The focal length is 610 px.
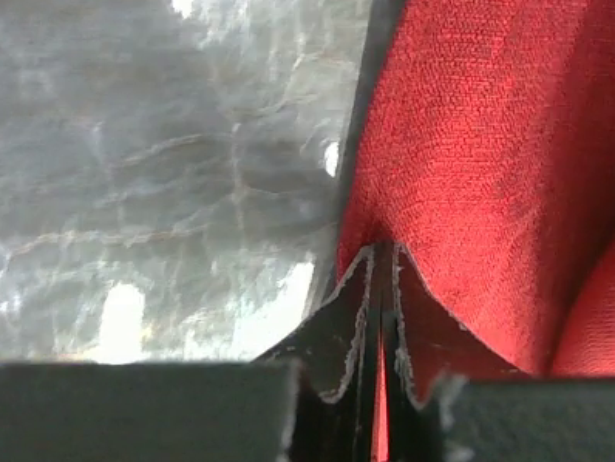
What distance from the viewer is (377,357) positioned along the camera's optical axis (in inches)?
3.55

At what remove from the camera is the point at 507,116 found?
0.455 ft

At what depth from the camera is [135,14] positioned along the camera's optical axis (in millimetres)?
96

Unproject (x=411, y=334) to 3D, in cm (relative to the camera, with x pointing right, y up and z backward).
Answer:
(1.6, -1.6, -9.2)

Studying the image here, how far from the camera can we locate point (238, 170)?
121mm

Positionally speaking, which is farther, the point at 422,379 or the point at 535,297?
the point at 535,297

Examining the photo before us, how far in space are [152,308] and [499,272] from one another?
92 mm

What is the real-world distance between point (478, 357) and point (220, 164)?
62mm

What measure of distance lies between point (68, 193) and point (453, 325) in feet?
0.224

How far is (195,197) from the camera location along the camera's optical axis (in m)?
0.120

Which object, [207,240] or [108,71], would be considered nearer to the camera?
[108,71]

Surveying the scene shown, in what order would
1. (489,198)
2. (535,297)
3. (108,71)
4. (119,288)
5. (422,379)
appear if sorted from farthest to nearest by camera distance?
(535,297) → (489,198) → (119,288) → (108,71) → (422,379)

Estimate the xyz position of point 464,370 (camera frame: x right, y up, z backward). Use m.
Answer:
(0.021, -0.018, -0.079)

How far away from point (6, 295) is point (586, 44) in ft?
0.441

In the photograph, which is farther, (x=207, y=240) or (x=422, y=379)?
(x=207, y=240)

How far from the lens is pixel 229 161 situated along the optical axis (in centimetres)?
11.9

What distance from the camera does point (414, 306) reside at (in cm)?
10.5

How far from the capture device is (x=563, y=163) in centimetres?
15.3

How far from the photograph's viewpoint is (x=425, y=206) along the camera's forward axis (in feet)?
0.474

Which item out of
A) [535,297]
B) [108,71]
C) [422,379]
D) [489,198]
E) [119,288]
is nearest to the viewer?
[422,379]

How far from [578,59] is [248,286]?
0.315 feet

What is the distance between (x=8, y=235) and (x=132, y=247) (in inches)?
0.82

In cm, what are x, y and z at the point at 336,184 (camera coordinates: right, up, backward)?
(0.7, 1.0, -13.5)
